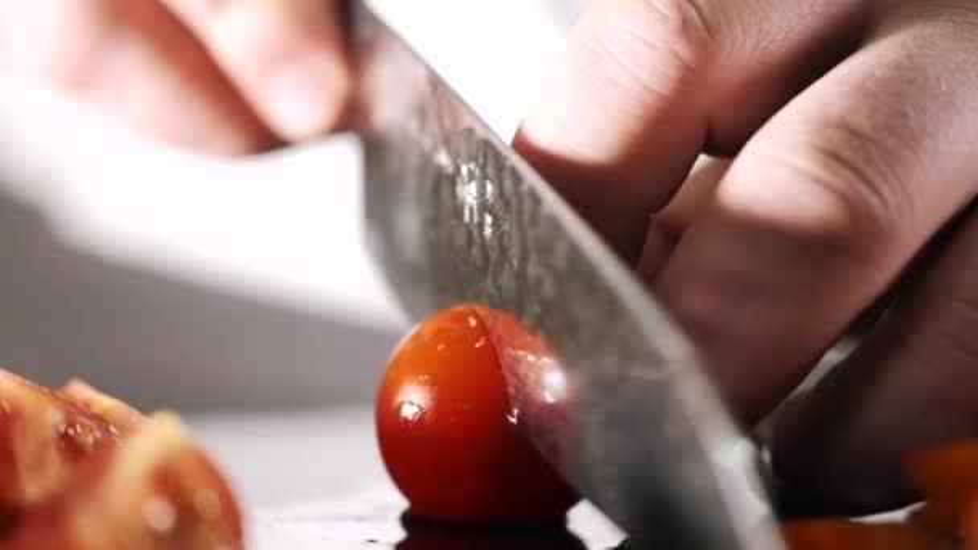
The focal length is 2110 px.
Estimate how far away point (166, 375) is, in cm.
39.5
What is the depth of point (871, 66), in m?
0.27
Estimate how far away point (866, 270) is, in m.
0.25
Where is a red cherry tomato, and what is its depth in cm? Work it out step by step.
Location: (460, 430)
Edge pixels: (410, 333), (509, 523)
Size in the image = sqrt((509 - 410)^2 + (523 - 333)^2) = 214 px
Actual size ≈ 2.7 cm
Distance from the camera = focal length * actual size / size in the image = 2110 * 2.7 / 214 = 26.6 cm
